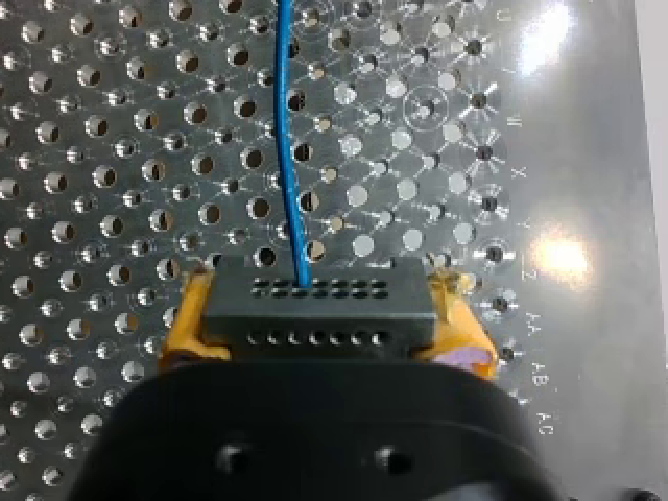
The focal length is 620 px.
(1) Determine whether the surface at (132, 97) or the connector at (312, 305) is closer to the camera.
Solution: The connector at (312, 305).
